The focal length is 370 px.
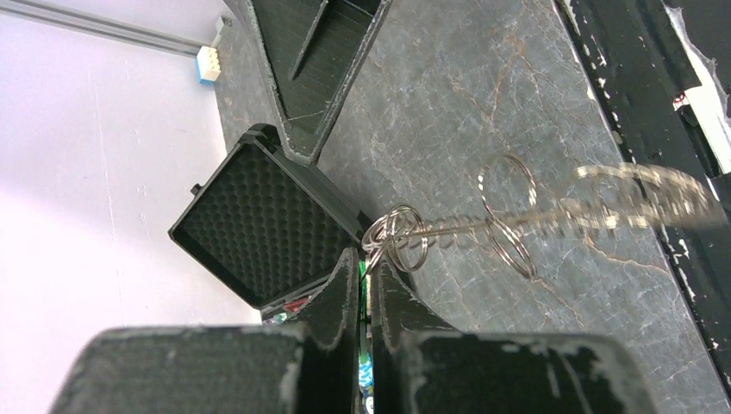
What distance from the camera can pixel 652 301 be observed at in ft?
1.015

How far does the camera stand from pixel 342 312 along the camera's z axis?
0.273 feet

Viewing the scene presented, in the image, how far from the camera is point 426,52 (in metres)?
0.456

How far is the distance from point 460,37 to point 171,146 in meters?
0.661

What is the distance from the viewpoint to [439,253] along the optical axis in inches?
18.05

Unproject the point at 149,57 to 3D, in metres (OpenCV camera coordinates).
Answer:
(-0.500, -0.340, 0.833)

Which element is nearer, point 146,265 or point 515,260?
point 515,260

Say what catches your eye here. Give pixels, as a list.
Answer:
- thin keyring (448, 228)

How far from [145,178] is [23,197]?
185mm

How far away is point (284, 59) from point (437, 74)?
327mm

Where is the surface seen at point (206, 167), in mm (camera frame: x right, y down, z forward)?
(-374, -92, 844)

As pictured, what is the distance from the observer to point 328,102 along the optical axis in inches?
6.37

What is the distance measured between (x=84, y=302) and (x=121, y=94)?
0.422 metres

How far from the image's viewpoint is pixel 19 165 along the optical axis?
61.9 cm

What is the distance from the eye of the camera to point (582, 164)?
1.121 ft

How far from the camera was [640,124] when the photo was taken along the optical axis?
1.013ft

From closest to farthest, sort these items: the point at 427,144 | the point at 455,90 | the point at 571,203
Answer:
the point at 571,203, the point at 455,90, the point at 427,144

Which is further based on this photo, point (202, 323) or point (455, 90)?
point (202, 323)
